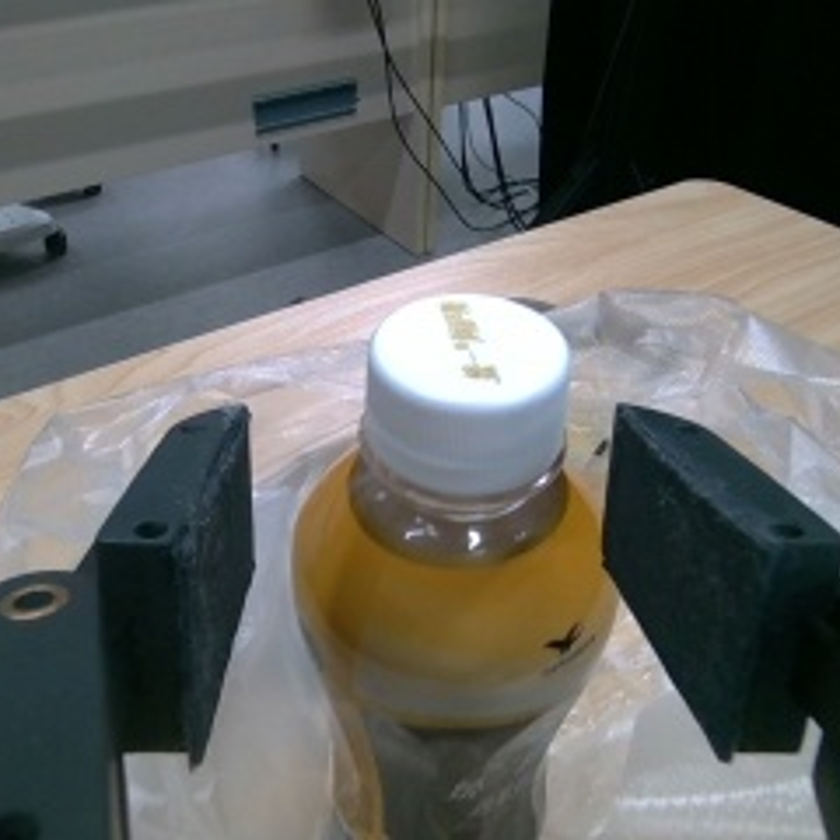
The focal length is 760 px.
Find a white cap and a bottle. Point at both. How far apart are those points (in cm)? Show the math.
White cap: pixel (467, 376), depth ≈ 10.4 cm
Bottle: pixel (456, 600), depth ≈ 11.5 cm
Offset across the image ≈ 3.3 cm
Depth offset = 11.5 - 10.4 = 1.1 cm
Total distance = sqrt(offset across the image^2 + depth offset^2) = sqrt(3.3^2 + 1.1^2) = 3.5 cm
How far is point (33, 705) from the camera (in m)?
0.053
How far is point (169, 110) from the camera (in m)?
1.273
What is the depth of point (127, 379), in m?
0.390
